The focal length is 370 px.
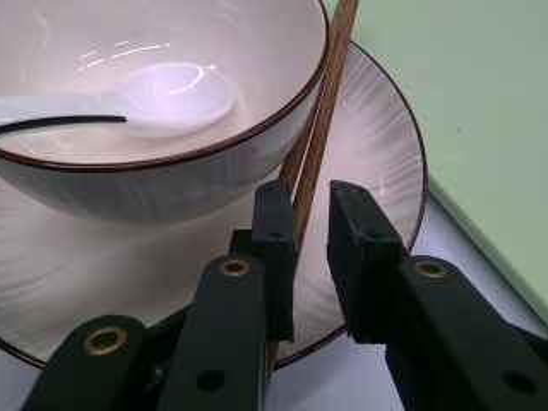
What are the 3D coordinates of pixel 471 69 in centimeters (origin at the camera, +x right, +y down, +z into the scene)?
(11.9, -8.2, 22.4)

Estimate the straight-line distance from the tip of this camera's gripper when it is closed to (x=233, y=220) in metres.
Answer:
0.052

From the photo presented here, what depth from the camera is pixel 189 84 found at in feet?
0.521

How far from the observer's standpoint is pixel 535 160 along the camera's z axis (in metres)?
0.192

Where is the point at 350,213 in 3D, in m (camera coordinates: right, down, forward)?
(0.017, 0.002, 0.085)

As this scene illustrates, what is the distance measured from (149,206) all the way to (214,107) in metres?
0.073

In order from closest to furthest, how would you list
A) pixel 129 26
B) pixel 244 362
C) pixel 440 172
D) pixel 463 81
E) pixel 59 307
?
pixel 244 362 < pixel 59 307 < pixel 129 26 < pixel 440 172 < pixel 463 81

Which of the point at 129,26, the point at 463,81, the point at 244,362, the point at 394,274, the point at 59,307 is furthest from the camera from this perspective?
the point at 463,81

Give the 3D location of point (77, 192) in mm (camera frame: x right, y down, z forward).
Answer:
(-47, -3, 89)

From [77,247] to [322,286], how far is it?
0.096 meters

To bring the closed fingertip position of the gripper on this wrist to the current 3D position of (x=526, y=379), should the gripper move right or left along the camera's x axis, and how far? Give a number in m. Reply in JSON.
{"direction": "right", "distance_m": 0.023}

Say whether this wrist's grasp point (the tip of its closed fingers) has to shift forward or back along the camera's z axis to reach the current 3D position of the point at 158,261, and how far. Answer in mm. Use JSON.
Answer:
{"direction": "forward", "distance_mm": 33}

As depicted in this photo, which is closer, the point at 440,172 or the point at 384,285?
the point at 384,285

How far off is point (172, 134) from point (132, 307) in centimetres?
7.0

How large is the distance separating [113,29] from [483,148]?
0.605 feet

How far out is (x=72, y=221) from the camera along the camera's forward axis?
14.8cm

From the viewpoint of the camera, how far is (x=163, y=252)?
147 millimetres

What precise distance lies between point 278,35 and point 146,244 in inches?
3.77

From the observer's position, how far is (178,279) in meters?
0.143

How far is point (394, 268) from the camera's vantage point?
0.245 feet

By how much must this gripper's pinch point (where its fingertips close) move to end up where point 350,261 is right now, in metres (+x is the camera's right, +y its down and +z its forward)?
(0.007, 0.010, -0.031)

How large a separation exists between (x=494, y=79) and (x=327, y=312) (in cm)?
18.4

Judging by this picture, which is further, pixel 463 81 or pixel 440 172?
pixel 463 81

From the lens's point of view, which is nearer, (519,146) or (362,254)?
(362,254)

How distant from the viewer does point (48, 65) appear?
137 mm

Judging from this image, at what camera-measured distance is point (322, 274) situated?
146 millimetres

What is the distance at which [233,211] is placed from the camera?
0.519 ft
